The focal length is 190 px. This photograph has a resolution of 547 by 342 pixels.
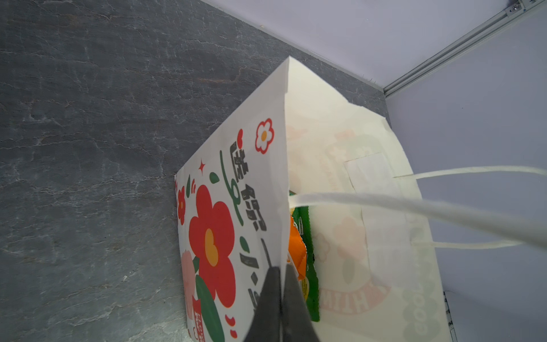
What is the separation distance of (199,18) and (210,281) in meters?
0.473

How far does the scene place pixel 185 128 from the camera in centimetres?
33.8

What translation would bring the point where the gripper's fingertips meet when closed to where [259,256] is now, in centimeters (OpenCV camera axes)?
(-0.9, -0.4, 1.4)

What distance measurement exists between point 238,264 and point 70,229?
25.0cm

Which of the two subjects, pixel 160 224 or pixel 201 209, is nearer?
pixel 201 209

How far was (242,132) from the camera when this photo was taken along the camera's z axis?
0.426ft

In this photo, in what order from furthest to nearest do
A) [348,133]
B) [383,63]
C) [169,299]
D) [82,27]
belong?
[383,63]
[82,27]
[169,299]
[348,133]

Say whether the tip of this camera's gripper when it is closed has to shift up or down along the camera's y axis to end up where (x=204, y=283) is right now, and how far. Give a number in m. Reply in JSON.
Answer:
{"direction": "down", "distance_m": 0.056}

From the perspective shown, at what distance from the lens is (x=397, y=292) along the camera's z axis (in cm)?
19.1

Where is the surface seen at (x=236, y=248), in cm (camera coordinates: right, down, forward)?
(-2.9, 5.3, 13.6)

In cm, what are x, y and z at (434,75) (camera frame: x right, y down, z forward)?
(56.7, -31.3, 69.2)

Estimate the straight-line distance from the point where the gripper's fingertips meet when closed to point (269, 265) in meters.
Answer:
0.007

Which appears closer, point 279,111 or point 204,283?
point 279,111

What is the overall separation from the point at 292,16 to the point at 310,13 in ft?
0.160

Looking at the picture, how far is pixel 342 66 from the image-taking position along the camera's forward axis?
66.1cm

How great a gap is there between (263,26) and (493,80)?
68.7 cm

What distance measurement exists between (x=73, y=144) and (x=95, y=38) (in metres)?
0.167

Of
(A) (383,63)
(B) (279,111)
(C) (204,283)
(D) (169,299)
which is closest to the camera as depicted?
(B) (279,111)

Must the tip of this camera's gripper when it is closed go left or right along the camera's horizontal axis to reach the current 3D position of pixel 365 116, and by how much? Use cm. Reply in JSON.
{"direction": "right", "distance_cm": 6.8}

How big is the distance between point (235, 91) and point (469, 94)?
0.732 m

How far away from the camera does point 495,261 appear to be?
546mm

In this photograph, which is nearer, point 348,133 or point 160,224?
point 348,133

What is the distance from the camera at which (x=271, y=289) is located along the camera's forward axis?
3.01 inches

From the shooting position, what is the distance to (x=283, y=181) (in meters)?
0.090

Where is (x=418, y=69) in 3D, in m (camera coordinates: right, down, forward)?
(0.531, -0.346, 0.721)

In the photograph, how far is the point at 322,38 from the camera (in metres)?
0.575

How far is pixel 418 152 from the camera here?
0.719 meters
